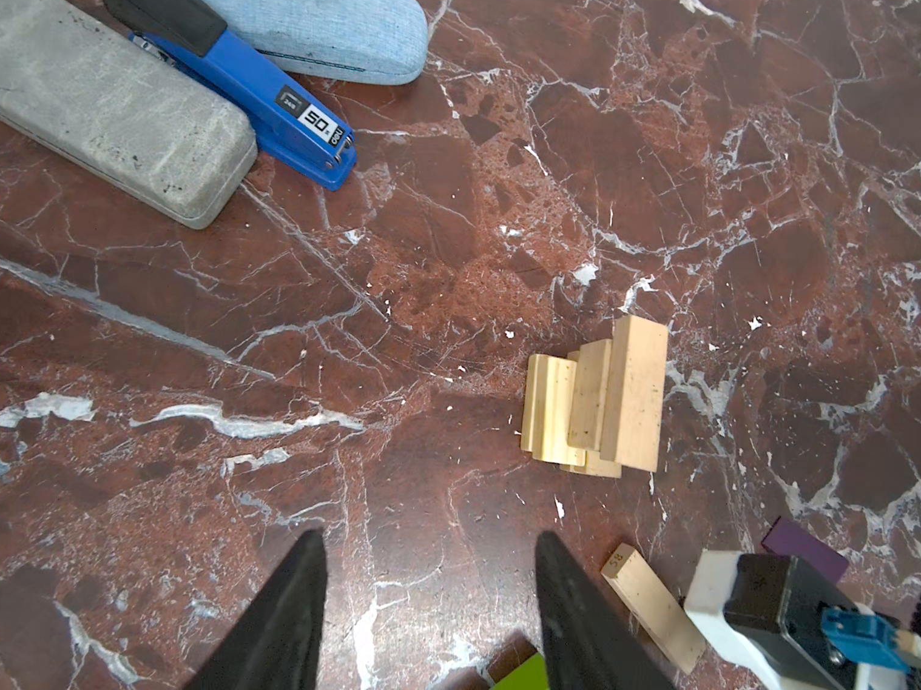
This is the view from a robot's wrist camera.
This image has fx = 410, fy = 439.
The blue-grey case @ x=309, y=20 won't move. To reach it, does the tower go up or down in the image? Up
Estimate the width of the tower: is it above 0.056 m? Yes
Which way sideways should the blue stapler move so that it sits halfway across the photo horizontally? Right
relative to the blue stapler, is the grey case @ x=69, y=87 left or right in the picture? Left
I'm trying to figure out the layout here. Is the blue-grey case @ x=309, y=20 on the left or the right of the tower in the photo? Left
